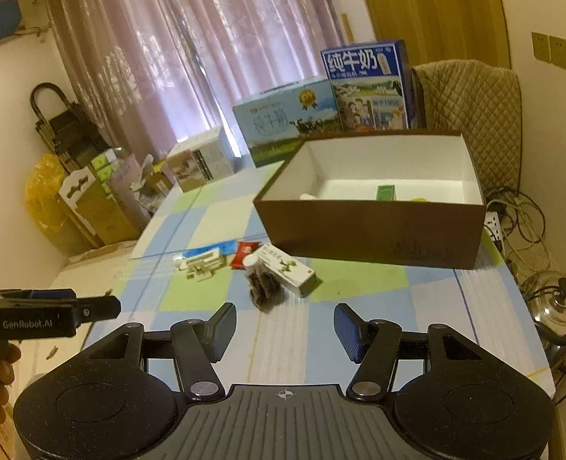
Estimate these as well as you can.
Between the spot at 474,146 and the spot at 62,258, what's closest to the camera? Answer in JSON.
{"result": "spot at 474,146"}

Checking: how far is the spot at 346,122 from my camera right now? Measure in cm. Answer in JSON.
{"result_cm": 77.6}

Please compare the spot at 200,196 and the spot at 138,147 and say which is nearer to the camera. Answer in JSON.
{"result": "spot at 200,196"}

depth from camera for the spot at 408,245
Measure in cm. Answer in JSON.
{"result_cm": 36.0}

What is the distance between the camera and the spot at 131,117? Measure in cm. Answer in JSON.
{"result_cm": 164.2}

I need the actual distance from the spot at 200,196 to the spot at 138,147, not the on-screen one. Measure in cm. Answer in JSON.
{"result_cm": 138.2}

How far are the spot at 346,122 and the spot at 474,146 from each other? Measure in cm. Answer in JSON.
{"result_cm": 45.5}

